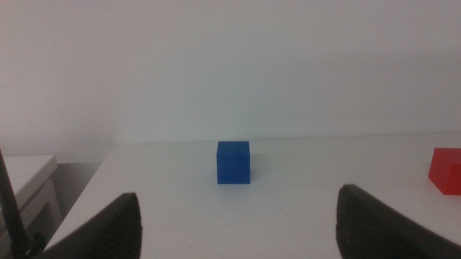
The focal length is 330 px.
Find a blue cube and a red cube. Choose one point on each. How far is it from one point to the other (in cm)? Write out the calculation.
Blue cube: at (233, 154), depth ≈ 48.1 cm
Red cube: at (445, 165), depth ≈ 46.0 cm
Offset in the image plane ≈ 29.9 cm
Depth offset = 48.1 - 46.0 = 2.1 cm
Total distance = √(offset in the image plane² + depth offset²) = √(29.9² + 2.1²) = 30.0 cm
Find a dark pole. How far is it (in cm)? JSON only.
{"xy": [10, 211], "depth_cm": 40.6}
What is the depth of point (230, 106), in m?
0.620
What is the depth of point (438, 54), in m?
0.588
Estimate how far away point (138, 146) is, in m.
0.651
